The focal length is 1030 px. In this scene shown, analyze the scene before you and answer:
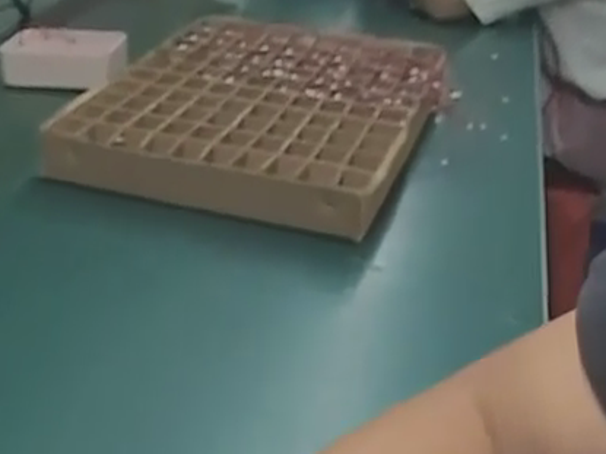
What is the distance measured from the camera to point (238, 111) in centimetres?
91.9

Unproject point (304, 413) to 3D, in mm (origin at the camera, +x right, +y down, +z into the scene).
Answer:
(1, 135, 741)

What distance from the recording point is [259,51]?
108.4cm

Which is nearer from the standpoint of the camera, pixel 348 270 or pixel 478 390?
pixel 478 390

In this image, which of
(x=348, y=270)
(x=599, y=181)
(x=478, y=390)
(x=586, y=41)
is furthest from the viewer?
(x=599, y=181)

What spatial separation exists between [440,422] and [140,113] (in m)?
0.56

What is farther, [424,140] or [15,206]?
[424,140]

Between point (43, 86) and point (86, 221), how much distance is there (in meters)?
0.35

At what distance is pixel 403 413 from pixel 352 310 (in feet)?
1.08

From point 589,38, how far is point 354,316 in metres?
0.83

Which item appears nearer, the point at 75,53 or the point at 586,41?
the point at 75,53

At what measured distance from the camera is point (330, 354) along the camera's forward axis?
0.75 metres

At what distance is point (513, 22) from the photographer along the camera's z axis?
1357 millimetres

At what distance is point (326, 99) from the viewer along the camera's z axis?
0.96m

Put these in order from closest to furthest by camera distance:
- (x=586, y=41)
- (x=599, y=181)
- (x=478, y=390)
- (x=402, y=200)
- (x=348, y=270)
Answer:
(x=478, y=390), (x=348, y=270), (x=402, y=200), (x=586, y=41), (x=599, y=181)

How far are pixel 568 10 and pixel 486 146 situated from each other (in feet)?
1.72

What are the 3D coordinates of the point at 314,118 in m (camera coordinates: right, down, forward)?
(0.010, -0.095, 0.914)

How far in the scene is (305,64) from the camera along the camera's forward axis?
1.05 m

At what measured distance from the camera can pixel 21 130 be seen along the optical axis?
1.06m

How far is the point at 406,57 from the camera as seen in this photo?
3.534 feet

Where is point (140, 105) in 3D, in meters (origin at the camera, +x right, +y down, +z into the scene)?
(-0.144, -0.108, 0.914)

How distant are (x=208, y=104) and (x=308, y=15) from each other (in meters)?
0.61

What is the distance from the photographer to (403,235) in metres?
0.82
